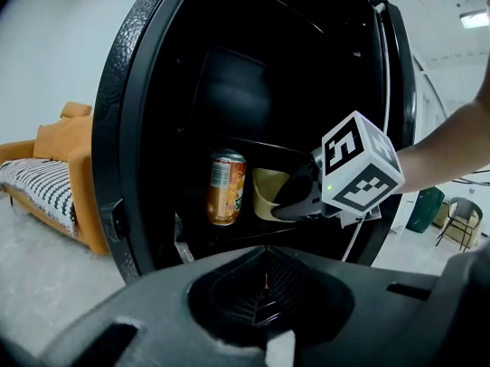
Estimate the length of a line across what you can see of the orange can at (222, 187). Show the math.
Physical size ≈ 5.3 cm
Edge pixels: (208, 185), (242, 190)
Apparent size = √((242 - 208)² + (190 - 185)²) = 34 px
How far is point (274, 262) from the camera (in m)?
0.094
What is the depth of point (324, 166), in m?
0.149
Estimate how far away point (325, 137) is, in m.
0.169
